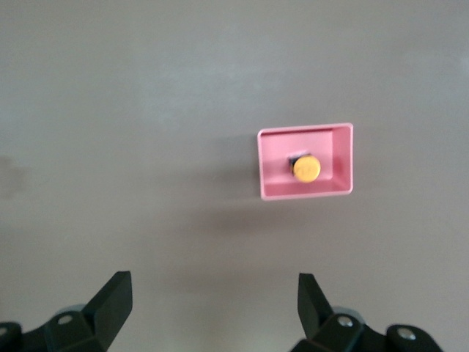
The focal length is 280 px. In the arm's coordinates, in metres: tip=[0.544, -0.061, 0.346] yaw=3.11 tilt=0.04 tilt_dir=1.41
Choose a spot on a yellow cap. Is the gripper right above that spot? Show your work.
Yellow cap: pixel (306, 168)
Spot straight below the gripper: (229, 179)
Offset right in the image ≈ 0.117 m
Offset up in the image ≈ 0.029 m
Image right, in the arm's axes = (cos(yaw), sin(yaw)) = (cos(3.11), sin(3.11)) = (-1.000, 0.032)
Image up, in the arm's axes = (-sin(yaw), cos(yaw)) = (-0.032, -1.000)
Move = offset right · image right + offset up · image up = 0.117 · (-1.000, 0.032) + 0.029 · (-0.032, -1.000) = (-0.118, -0.025) m
New position = tip + move = (0.544, -0.061) + (-0.118, -0.025) = (0.426, -0.086) m
Distance to move = √((-0.118)² + (-0.025)²) = 0.121 m
Lined up (within 0.02 m)? 0.121 ≥ 0.02, so no
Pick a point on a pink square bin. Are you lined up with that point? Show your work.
Pink square bin: pixel (327, 142)
Spot straight below the gripper: (229, 179)
Offset right in the image ≈ 0.174 m
Offset up in the image ≈ 0.064 m
Image right, in the arm's axes = (cos(yaw), sin(yaw)) = (cos(3.11), sin(3.11)) = (-1.000, 0.032)
Image up, in the arm's axes = (-sin(yaw), cos(yaw)) = (-0.032, -1.000)
Move = offset right · image right + offset up · image up = 0.174 · (-1.000, 0.032) + 0.064 · (-0.032, -1.000) = (-0.176, -0.058) m
New position = tip + move = (0.544, -0.061) + (-0.176, -0.058) = (0.368, -0.119) m
Distance to move = √((-0.176)² + (-0.058)²) = 0.185 m
Lined up (within 0.02 m)? 0.185 ≥ 0.02, so no
